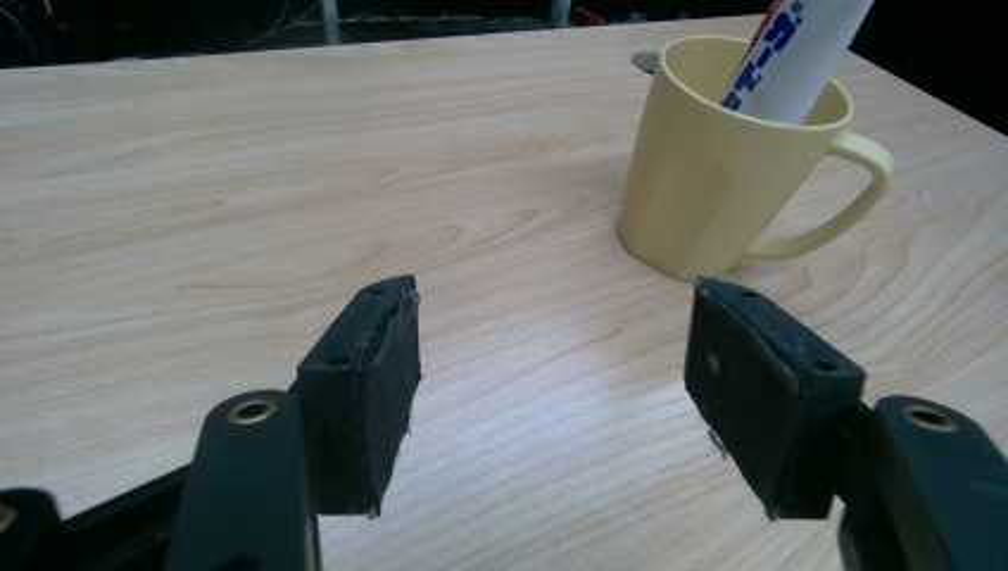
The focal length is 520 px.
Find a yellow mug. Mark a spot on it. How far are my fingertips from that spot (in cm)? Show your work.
Where the fingertips would meet: at (548, 320), depth ≈ 11.4 cm
Yellow mug: at (723, 165), depth ≈ 22.3 cm
Forward = object depth - fingertip depth = 22.3 - 11.4 = 10.9 cm
Right of the fingertips ≈ 8.5 cm
Down from the fingertips ≈ -6.0 cm
Straight-line distance = √(forward² + right² + down²) = √(10.9² + 8.5² + (-6.0)²) = 15.1 cm
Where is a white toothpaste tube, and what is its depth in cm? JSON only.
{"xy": [802, 39], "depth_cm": 18.8}
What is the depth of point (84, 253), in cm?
24.7
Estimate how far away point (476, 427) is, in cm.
21.3
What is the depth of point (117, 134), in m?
0.309
